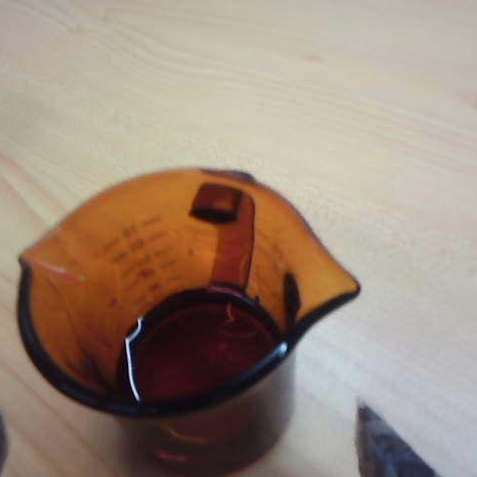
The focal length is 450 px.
the amber measuring cup at (169, 300) fingertip range - 0.042 m
